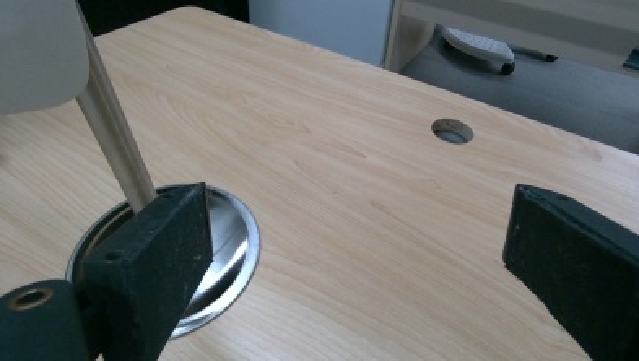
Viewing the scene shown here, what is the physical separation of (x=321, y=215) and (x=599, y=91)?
1946 millimetres

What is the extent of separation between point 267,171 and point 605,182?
35.4cm

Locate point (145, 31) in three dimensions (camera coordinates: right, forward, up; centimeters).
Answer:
(-28.7, 58.3, 24.6)

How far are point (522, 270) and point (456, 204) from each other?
259 millimetres

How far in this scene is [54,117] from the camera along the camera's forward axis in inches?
16.34

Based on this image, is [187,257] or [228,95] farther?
[228,95]

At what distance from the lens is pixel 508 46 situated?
1718mm

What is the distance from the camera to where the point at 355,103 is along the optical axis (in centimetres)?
45.3

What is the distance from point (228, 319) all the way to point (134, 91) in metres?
0.341

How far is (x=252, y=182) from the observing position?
349 millimetres

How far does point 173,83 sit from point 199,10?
0.862 ft

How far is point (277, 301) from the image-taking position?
0.864 ft

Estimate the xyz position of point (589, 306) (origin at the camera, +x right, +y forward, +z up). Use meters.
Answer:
(0.054, 0.069, -0.025)

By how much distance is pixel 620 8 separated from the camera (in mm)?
1028

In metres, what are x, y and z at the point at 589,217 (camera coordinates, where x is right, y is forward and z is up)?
(0.058, 0.074, -0.008)

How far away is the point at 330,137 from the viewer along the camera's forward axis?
402 mm

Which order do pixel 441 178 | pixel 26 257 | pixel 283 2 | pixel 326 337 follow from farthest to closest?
pixel 283 2, pixel 441 178, pixel 26 257, pixel 326 337

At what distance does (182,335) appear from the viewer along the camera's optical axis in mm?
244

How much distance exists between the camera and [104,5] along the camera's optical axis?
1477 mm

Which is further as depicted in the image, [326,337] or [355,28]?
[355,28]

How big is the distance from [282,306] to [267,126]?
220 millimetres

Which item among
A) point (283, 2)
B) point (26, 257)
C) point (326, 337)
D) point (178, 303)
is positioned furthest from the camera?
point (283, 2)

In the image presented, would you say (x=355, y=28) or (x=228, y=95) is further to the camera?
(x=355, y=28)
